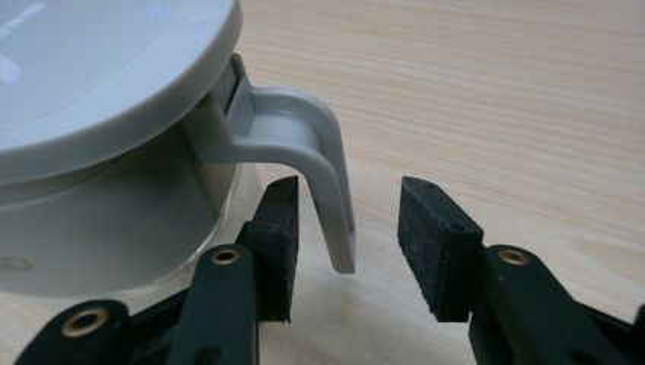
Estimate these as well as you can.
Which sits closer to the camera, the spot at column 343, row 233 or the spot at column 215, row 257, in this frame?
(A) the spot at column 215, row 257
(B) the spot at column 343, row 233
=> A
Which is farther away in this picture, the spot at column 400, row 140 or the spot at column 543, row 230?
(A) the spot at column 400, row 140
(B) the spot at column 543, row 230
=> A
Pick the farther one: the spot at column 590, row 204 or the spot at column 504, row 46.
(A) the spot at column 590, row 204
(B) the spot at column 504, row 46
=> B
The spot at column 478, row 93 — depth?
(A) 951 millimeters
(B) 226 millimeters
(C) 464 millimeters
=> B
